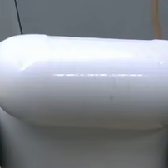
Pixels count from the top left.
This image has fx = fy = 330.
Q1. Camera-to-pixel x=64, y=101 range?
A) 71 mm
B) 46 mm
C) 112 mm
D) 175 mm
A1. A)

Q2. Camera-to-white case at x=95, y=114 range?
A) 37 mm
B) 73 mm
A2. B)

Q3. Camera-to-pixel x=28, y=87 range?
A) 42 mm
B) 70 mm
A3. B)

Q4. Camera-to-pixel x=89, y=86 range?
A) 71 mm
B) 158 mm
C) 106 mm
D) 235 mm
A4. A)

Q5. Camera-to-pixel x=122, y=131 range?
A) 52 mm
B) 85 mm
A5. B)

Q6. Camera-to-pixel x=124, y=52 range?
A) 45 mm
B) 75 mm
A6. B)

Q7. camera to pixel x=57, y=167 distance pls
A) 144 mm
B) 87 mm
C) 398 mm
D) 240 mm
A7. B)

